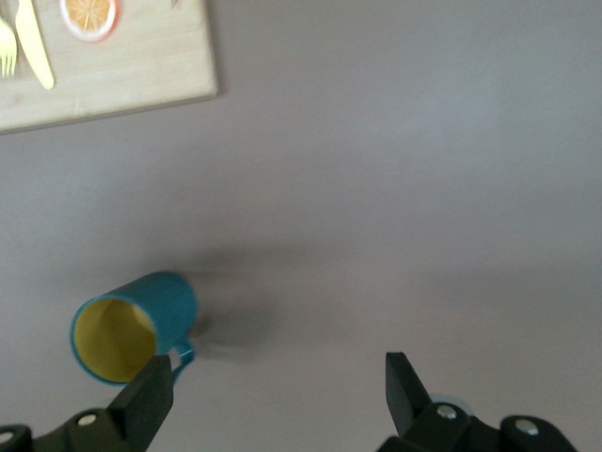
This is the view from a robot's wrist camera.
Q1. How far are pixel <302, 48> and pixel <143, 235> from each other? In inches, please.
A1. 10.1 in

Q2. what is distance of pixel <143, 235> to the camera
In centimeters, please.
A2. 39.6 cm

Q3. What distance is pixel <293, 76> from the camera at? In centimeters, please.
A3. 36.5 cm

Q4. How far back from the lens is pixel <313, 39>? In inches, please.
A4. 14.1 in

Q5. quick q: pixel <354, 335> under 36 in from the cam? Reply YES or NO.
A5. YES

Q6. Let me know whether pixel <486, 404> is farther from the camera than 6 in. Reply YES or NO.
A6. YES

